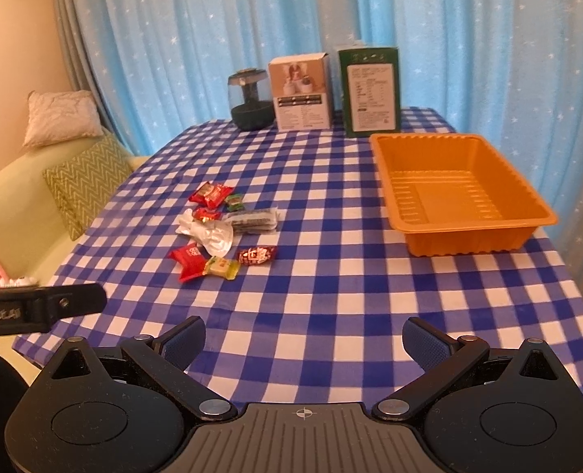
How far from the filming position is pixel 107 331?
32.5 cm

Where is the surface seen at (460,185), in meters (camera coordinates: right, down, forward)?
(0.281, -0.088, 0.451)

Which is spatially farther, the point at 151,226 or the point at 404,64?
the point at 404,64

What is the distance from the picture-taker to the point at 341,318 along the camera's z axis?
29.7cm

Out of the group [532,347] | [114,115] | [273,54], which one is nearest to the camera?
[532,347]

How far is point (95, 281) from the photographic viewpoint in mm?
403

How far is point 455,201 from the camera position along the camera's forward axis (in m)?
0.419

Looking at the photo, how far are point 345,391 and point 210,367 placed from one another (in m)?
0.131

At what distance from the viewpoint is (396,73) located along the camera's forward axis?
54.4cm

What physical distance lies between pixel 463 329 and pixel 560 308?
13.5 centimetres

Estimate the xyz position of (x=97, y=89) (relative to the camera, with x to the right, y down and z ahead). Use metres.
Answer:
(-1.050, -0.798, 1.262)

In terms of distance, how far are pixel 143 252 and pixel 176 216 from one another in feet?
0.306

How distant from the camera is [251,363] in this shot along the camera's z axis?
0.273m

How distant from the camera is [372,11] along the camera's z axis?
28.95 inches

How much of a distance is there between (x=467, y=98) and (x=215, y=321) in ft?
3.113

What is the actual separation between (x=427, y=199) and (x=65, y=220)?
57.62 inches

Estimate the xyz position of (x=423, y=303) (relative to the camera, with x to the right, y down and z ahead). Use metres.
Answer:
(0.137, 0.069, 0.293)

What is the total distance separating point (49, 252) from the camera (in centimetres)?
110.1

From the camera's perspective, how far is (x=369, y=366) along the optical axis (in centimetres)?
25.1

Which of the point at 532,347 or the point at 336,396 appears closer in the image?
the point at 532,347

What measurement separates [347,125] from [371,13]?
0.485 m

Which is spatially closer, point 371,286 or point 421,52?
point 371,286

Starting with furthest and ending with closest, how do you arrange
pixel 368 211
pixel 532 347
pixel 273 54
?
pixel 273 54 → pixel 368 211 → pixel 532 347
